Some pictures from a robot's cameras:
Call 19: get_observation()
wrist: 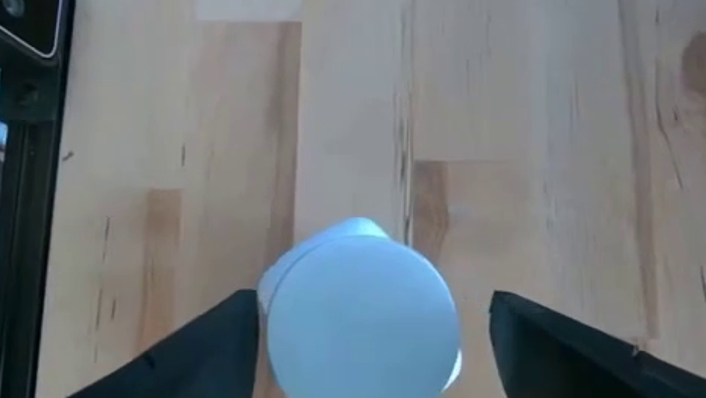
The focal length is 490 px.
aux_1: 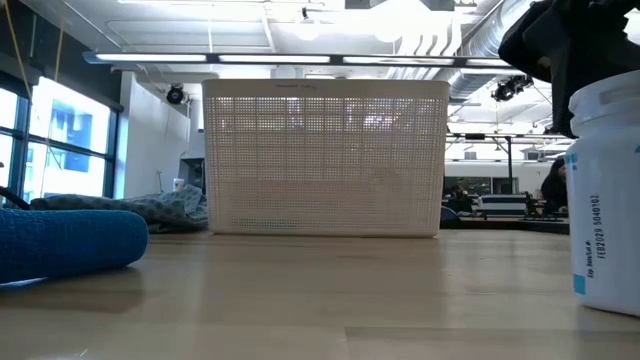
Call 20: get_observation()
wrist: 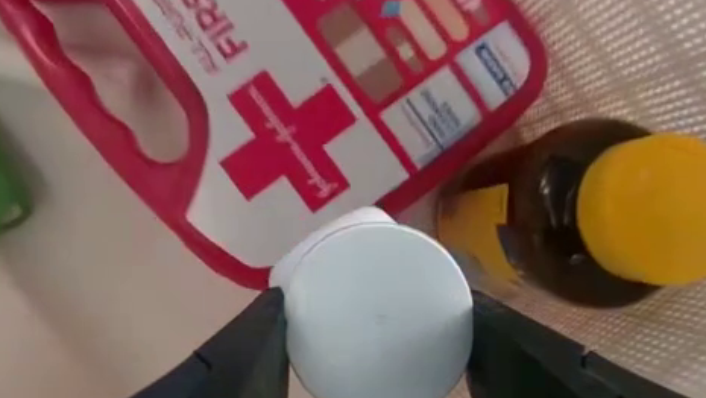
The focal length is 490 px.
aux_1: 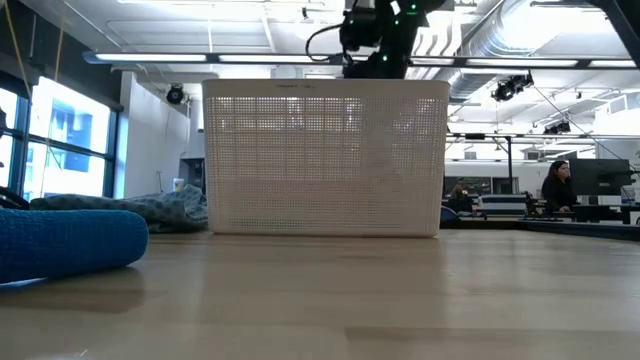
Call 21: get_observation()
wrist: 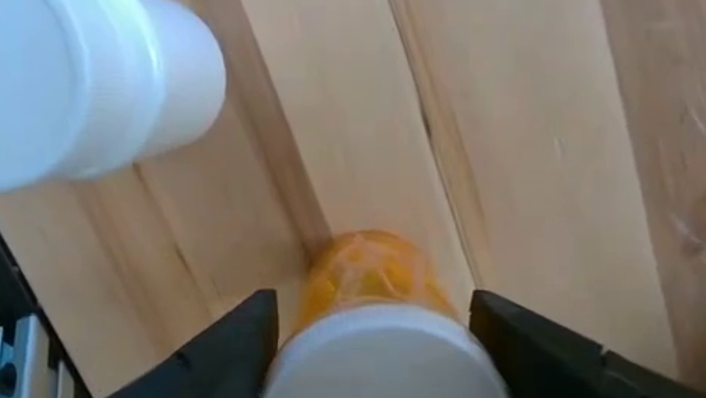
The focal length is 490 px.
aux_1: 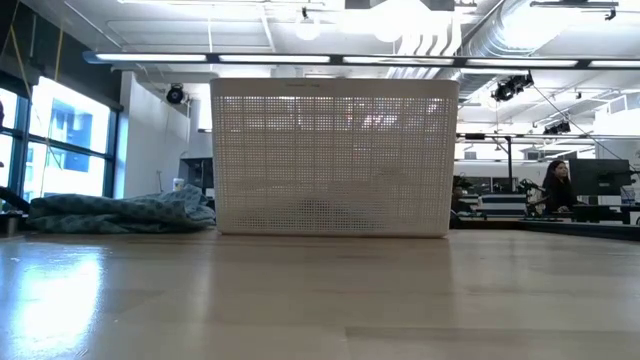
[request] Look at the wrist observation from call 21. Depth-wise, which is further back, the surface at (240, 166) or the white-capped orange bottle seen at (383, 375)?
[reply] The surface at (240, 166)
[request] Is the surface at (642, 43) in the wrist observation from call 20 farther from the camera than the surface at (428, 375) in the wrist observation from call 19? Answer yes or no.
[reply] Yes
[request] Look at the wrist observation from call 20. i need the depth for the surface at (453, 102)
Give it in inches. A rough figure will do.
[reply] 8 in
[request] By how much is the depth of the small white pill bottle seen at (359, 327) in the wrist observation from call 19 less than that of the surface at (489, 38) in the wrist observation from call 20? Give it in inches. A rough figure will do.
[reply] 4 in
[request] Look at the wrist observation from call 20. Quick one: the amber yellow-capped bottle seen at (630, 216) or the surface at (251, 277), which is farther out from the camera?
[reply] The surface at (251, 277)
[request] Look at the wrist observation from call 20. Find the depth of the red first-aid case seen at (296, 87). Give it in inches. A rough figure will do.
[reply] 7 in
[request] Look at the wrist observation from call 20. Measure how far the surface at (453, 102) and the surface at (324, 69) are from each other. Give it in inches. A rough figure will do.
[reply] 2 in
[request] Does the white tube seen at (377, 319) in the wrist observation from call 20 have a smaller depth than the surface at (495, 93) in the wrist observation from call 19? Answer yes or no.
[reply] Yes
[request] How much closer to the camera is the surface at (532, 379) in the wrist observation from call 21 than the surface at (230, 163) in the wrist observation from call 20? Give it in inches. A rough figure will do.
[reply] 4 in
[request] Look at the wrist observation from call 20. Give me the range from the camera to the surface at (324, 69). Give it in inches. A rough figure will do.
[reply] 7 in
